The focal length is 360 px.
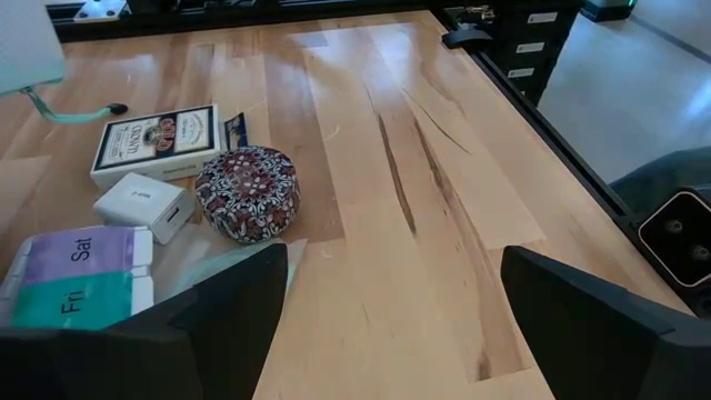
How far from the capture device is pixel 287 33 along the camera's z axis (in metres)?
0.462

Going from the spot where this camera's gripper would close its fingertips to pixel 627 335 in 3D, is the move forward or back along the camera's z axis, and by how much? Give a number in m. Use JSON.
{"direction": "back", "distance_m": 0.047}

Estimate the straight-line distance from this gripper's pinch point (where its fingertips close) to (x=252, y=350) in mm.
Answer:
45

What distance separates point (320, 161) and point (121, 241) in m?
0.151

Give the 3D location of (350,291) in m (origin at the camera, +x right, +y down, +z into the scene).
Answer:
(-0.005, 0.054, 0.220)

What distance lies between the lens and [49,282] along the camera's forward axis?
0.184 m

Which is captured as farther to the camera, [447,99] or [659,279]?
[447,99]

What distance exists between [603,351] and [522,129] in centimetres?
29.4

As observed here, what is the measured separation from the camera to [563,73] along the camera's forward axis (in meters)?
1.534

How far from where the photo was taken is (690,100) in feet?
4.586

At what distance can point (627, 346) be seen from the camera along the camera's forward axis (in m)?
0.063

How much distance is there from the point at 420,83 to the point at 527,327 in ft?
1.078

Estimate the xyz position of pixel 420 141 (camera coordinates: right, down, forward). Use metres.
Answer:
(0.054, -0.054, 0.316)

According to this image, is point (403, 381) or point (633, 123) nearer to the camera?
point (403, 381)

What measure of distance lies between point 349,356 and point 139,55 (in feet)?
1.412

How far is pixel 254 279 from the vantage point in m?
0.088

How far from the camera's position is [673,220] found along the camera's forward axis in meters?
0.208

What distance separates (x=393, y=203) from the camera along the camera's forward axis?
26.8cm

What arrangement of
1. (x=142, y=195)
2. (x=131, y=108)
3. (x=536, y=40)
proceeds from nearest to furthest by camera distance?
(x=142, y=195) → (x=131, y=108) → (x=536, y=40)

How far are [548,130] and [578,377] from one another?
0.296 meters

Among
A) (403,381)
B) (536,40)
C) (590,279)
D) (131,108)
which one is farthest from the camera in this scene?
(536,40)

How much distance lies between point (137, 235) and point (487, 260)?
21.7 centimetres

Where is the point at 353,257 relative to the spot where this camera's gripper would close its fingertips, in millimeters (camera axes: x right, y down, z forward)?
(-14, 16, 127)

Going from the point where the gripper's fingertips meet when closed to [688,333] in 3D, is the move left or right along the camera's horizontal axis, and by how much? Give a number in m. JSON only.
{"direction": "right", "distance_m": 0.043}

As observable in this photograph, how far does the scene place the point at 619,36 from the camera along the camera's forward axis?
70.26 inches

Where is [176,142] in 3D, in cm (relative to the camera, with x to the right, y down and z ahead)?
(-14.4, -4.8, 28.2)
